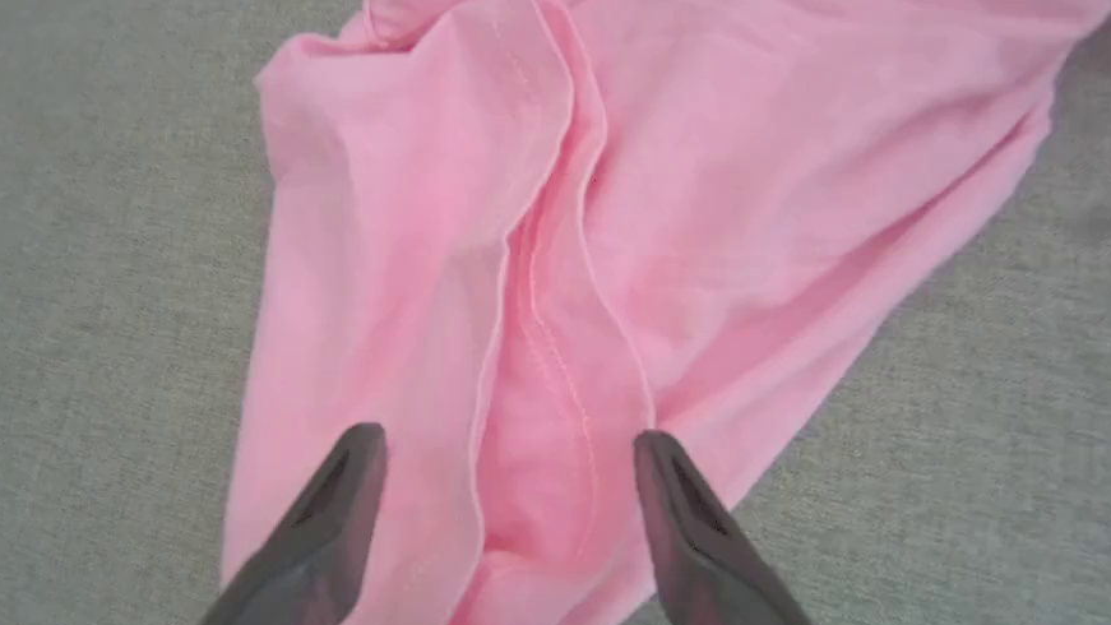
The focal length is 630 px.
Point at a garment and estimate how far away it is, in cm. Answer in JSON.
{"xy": [646, 143], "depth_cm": 12.7}
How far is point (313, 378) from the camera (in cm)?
15.1
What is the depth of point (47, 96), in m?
0.217
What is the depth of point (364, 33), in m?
0.155
